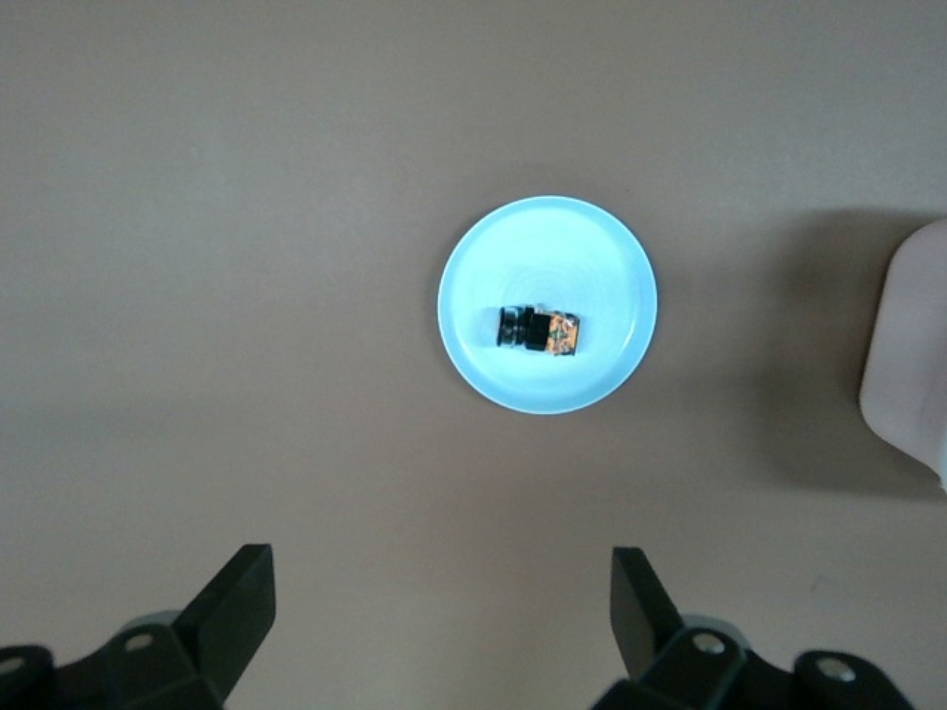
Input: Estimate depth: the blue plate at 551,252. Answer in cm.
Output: That's 49.0 cm.
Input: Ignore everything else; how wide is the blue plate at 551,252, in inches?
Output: That'd be about 7.3 in.
